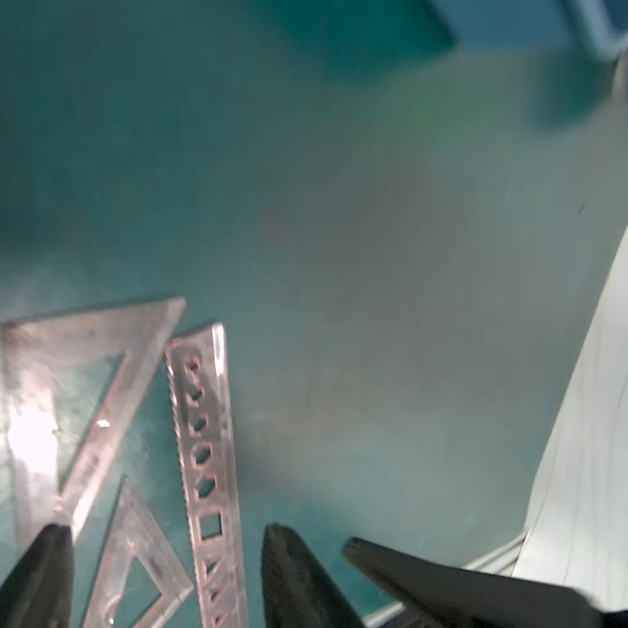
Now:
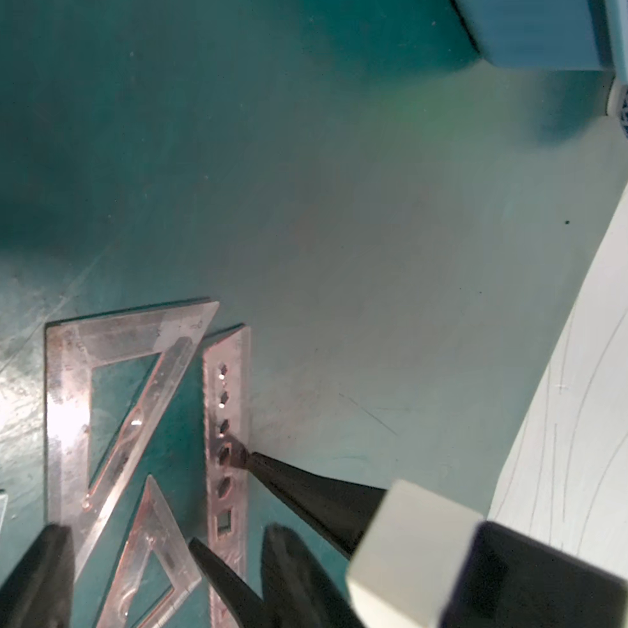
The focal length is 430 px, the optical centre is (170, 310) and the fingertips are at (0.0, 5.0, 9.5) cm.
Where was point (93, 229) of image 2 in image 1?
[44, 229]
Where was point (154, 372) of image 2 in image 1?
[120, 371]
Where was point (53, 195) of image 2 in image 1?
out of view
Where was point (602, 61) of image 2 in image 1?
[571, 35]
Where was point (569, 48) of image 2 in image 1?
[536, 25]
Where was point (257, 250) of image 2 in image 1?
[222, 246]
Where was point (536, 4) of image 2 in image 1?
out of view
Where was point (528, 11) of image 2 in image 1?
out of view
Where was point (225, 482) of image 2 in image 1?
[208, 484]
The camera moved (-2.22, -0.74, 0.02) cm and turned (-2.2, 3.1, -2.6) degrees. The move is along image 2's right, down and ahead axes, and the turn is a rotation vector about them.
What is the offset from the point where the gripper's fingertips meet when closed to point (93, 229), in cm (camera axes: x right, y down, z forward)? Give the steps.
In image 1: (44, 229)
Lens distortion: small
With the camera's turn undone = (44, 229) rotated by (2.2, -3.1, 2.6) degrees = (21, 204)
Parallax in x = 21 - 93 = -72 px
Pixels from centre = 21 - 170 = -149 px
Depth = (focal length * move right - pixels from centre * move ahead) / parallax = (430 * (-2.22) - (-149) * 0.02) / (-72) = (-954.6 - (-2.98)) / (-72) = -951.62 / (-72) = 13.2 cm
Right of the camera: about -2.4 cm
Down from the camera: about -2.3 cm
From the fingertips = (right, down, depth) - fingertips = (-2.4, -2.3, 13.2) - (0.0, 5.0, 9.5) = (-2.4, -7.3, 3.7) cm
Between the fingers? no
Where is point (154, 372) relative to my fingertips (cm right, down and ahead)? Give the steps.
In image 1: (120, 371)
Lens distortion: small
With the camera's turn undone = (120, 371) rotated by (2.2, -3.1, 2.6) degrees = (94, 352)
Parallax in x = 94 - 154 = -60 px
Pixels from centre = 94 - 170 = -76 px
Depth = (focal length * move right - pixels from centre * move ahead) / parallax = (430 * (-2.22) - (-76) * 0.02) / (-60) = (-954.6 - (-1.52)) / (-60) = -953.08 / (-60) = 15.9 cm
Right of the camera = (x - centre x) * depth / focal length = (154 - 170) * 15.9 / 430 = -0.6 cm
Down from the camera = (y - centre y) * depth / focal length = (372 - 310) * 15.9 / 430 = 2.3 cm
From the fingertips = (right, down, depth) - fingertips = (-0.6, 2.3, 15.9) - (0.0, 5.0, 9.5) = (-0.6, -2.7, 6.4) cm
Between the fingers? no
